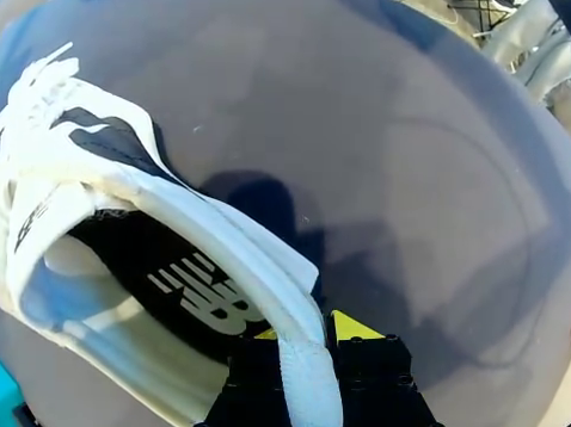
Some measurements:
The depth at the spot at pixel <450, 51> is 0.197 m.
The spot at pixel <357, 159> sits 0.180 m from the camera.
Measured from the camera, the spot at pixel <333, 191> is 0.177 m away.
The distance between the lens and the spot at pixel <157, 373> is 0.149 m.
In this photo, of the spot at pixel <255, 78> and the spot at pixel <126, 305>, the one closer to the camera is the spot at pixel <126, 305>.
Measured in 3D, the distance from the spot at pixel <255, 78> to the spot at pixel <207, 184> is 0.092 m.
